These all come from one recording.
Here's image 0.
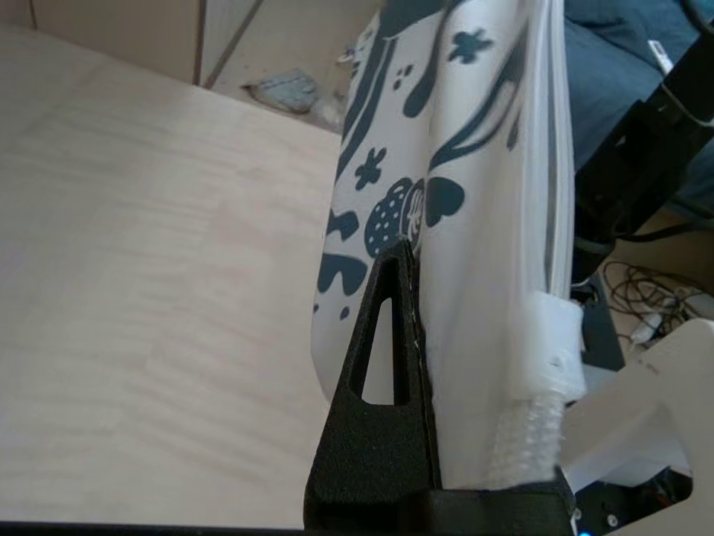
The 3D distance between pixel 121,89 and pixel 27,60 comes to 7cm.
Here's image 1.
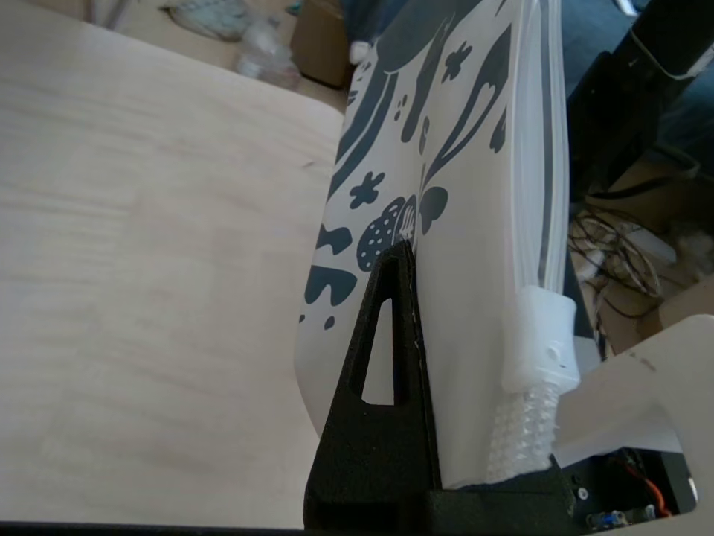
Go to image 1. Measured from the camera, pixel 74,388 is 19cm away.
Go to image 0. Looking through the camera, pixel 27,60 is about 36cm away.
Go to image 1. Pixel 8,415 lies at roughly 18cm from the camera.
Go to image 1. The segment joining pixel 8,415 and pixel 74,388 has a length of 2cm.
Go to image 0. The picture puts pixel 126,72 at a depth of 39cm.
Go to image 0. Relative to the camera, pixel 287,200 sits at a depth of 36cm.
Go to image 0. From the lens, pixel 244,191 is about 35cm away.
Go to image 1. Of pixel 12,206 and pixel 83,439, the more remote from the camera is pixel 12,206.
